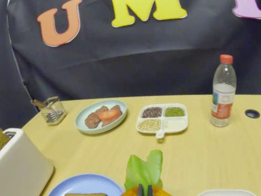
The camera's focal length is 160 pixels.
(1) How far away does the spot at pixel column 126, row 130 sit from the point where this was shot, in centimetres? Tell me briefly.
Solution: Somewhere near 49.9 centimetres.
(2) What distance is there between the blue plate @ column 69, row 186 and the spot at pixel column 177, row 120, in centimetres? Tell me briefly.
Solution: Just about 37.5 centimetres.
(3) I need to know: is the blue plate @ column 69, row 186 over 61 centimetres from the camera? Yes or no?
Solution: No
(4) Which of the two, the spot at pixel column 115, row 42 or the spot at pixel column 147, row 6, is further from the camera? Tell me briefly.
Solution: Looks like the spot at pixel column 115, row 42.
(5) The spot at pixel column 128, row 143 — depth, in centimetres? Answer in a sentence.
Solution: The depth is 43.8 centimetres.
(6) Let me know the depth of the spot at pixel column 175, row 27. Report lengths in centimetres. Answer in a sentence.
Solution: I'd estimate 63.7 centimetres.
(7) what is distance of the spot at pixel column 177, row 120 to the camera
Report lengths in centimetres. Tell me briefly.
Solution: Somewhere near 46.8 centimetres.
